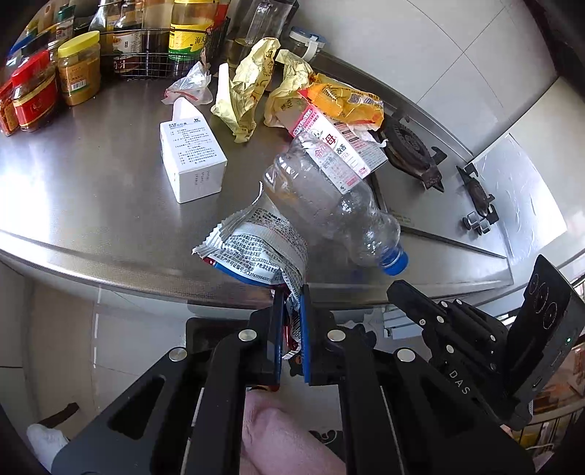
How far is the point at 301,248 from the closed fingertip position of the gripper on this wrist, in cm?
2.8

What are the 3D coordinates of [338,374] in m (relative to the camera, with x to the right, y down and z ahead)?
(0.015, 0.047, 0.064)

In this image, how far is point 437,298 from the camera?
27.9 cm

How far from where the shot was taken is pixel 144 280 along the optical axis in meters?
0.15

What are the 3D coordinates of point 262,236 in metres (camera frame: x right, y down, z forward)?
(-0.015, 0.000, 0.114)

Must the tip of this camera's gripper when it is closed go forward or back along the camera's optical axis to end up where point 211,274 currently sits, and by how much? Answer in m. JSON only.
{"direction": "forward", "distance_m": 0.043}

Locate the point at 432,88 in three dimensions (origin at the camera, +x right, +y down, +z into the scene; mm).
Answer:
(452, -477, 506)

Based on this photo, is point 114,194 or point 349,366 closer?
point 349,366

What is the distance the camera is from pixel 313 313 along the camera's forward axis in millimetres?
93

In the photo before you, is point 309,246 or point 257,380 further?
point 309,246

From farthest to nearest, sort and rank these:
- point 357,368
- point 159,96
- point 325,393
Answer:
point 325,393 > point 159,96 > point 357,368

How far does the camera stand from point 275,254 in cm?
11.2

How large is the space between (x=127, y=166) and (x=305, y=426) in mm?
1162

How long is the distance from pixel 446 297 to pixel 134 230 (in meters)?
0.42

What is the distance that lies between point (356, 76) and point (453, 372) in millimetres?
667

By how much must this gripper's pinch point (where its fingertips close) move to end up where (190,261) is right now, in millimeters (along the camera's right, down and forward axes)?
(-84, -14, 41)

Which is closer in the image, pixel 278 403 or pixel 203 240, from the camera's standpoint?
pixel 203 240

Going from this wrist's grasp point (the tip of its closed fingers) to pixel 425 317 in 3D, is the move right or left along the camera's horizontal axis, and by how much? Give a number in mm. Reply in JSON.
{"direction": "right", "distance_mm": 98}

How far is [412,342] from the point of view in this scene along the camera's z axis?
1181 mm

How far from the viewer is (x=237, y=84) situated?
0.19 meters

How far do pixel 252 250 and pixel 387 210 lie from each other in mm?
233

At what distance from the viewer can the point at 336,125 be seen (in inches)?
9.13

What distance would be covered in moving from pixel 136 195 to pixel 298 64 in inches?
10.50

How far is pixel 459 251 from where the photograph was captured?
363 mm

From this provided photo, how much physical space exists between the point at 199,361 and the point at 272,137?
0.27 meters

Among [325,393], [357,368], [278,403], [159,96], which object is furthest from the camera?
[325,393]

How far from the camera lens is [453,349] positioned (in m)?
0.10
